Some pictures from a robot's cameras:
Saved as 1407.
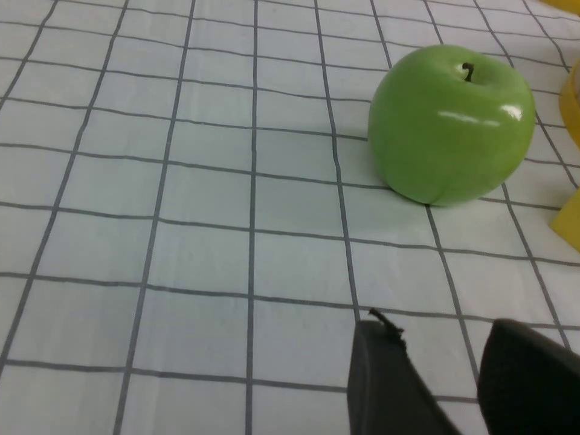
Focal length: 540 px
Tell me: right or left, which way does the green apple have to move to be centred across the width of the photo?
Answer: Left
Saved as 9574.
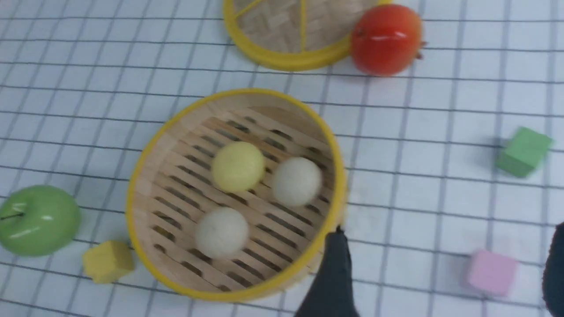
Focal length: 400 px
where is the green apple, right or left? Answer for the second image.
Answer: Left
